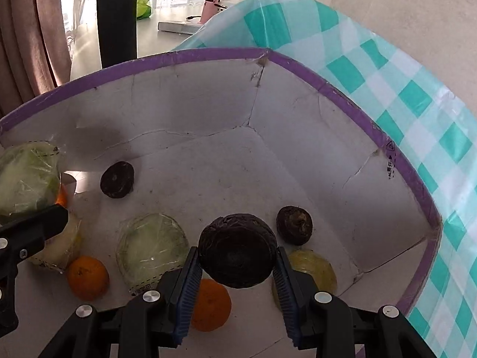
(1) How far would I have to move to get from the dark round fruit @ (238, 245) to the yellow-green fruit @ (304, 260) in a straight line?
Solution: About 4.1 inches
(2) Camera-to-dark round fruit @ (238, 245) range?
Solution: About 4.2 inches
(3) Let me know whether the dark round fruit @ (238, 245) exceeds 0.6 inches in width.
Solution: Yes
